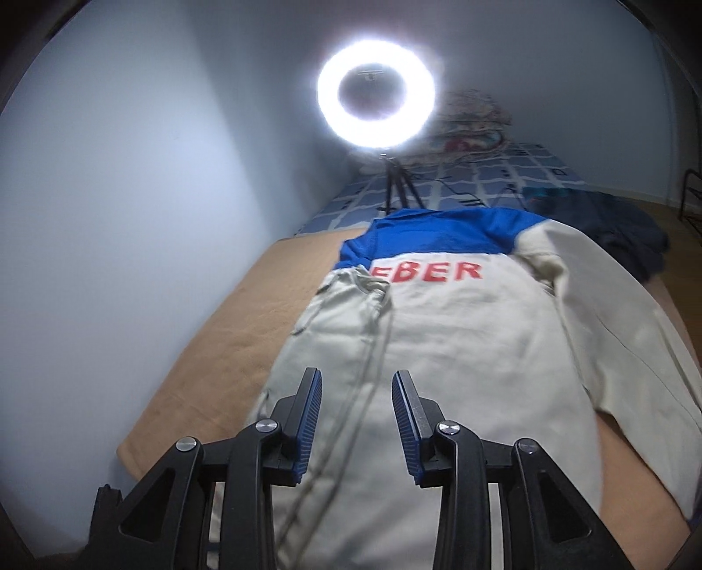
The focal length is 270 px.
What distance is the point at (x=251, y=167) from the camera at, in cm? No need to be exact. about 68cm
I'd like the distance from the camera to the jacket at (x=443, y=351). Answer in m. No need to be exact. about 0.34m
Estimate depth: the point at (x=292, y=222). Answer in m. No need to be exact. about 0.86m
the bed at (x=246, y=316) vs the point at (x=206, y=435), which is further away the bed at (x=246, y=316)
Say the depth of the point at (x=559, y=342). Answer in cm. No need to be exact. about 27cm
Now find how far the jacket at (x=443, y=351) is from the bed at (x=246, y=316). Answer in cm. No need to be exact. about 40cm
